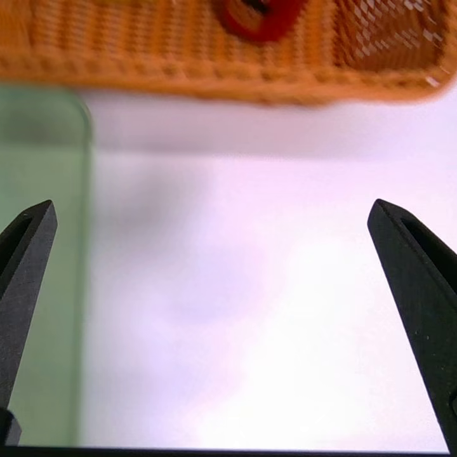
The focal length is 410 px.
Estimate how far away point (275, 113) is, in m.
0.31
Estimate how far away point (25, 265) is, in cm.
10.1
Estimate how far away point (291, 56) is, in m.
0.29
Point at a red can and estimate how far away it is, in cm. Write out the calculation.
Position in the image: (258, 19)
Edge pixels: (222, 20), (296, 20)
Size in the image = 296 - 222 = 74 px
Real size ≈ 4.9 cm
Depth = focal length * real size / size in the image = 410 * 4.9 / 74 = 27.1 cm
